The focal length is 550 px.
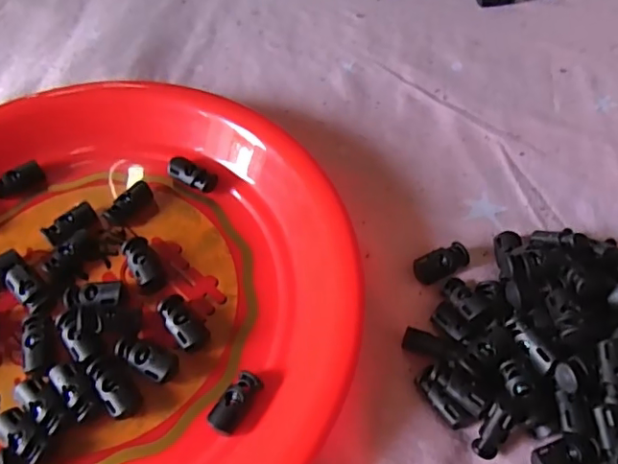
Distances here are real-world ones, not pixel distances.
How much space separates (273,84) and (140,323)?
0.596 feet

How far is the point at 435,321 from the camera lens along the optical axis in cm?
26.3

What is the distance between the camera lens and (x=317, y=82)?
0.361 metres

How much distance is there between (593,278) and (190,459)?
200 millimetres

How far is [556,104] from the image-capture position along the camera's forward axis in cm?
35.0

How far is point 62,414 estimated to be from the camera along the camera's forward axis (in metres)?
0.232

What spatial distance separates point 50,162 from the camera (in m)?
0.312

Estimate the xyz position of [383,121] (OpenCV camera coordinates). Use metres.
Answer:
(0.046, -0.069, 0.343)

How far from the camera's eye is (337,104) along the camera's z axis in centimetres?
35.1

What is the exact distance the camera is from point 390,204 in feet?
1.006

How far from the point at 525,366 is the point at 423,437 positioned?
5.4 cm

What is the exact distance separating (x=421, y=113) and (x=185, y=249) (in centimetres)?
16.9

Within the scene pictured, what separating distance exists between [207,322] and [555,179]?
21.1 centimetres

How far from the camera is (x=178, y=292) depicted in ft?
0.886

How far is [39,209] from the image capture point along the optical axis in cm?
30.0

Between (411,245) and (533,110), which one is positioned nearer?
(411,245)

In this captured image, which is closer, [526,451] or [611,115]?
[526,451]

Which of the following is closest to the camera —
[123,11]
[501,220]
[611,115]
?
[501,220]

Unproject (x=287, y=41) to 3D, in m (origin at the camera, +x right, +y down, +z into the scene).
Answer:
(-0.015, -0.132, 0.383)

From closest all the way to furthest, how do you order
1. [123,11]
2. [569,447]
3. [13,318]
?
[569,447] → [13,318] → [123,11]

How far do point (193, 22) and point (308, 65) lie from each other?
0.300 ft

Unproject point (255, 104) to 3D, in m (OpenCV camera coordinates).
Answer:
(-0.034, -0.080, 0.348)
